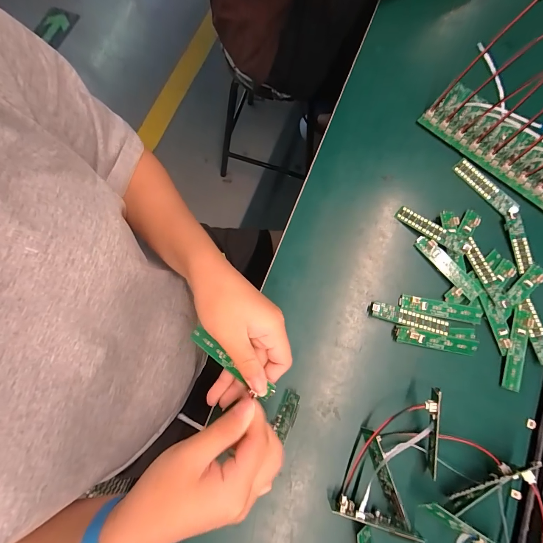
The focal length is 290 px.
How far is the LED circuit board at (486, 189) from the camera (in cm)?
34.4
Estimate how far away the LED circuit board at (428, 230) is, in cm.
33.2
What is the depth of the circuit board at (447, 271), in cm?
32.6
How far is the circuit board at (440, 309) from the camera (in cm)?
31.6
